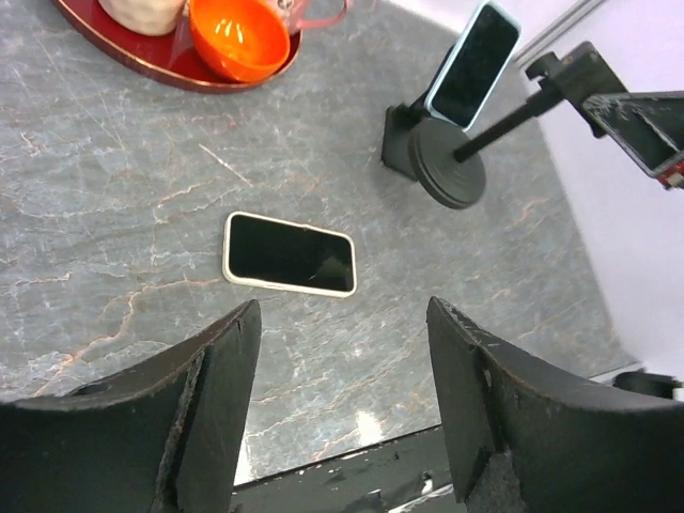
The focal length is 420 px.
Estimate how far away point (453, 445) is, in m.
0.114
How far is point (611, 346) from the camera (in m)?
0.767
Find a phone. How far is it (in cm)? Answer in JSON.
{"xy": [269, 253], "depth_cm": 43.3}
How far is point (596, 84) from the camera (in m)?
0.333
